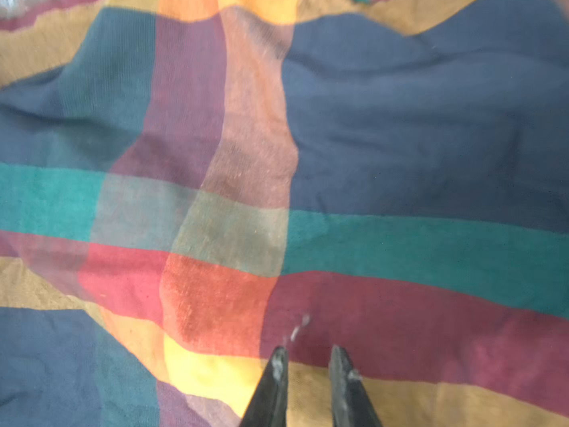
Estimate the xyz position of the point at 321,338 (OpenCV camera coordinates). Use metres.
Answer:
(0.018, 0.055, 0.127)

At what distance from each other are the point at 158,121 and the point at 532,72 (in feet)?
0.641

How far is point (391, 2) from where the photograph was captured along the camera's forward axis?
0.452 feet

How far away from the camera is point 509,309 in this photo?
114 millimetres

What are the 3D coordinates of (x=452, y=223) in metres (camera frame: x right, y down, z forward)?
(0.080, 0.005, 0.123)

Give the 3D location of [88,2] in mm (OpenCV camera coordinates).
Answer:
(-147, -150, 213)

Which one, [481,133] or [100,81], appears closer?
[481,133]

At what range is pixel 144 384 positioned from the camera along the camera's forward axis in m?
0.182

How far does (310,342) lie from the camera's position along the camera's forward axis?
128 mm

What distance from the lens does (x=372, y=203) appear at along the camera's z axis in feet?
0.430

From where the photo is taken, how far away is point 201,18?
0.161m

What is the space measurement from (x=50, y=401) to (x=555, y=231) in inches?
12.44

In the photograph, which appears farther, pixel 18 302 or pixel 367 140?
pixel 18 302

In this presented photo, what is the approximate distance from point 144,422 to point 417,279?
0.189 metres

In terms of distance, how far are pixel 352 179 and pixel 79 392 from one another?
0.221 metres

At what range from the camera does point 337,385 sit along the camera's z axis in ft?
0.252

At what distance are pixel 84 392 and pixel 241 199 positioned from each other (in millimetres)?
169

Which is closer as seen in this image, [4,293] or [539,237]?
[539,237]

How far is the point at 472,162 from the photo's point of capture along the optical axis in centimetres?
12.1

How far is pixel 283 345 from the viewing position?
0.425 feet

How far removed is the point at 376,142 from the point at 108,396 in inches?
8.80

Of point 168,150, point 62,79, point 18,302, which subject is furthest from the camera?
point 18,302

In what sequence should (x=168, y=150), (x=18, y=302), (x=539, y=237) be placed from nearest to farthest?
1. (x=539, y=237)
2. (x=168, y=150)
3. (x=18, y=302)
